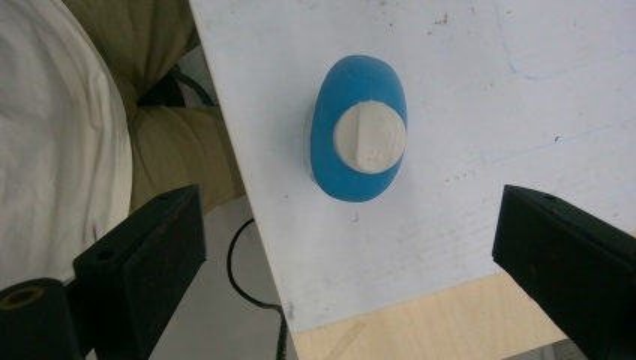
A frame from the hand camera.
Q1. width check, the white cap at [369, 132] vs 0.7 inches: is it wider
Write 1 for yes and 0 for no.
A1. 1

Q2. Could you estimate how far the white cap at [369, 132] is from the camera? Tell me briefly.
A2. The z-distance from the camera to the white cap at [369, 132] is 0.141 metres.

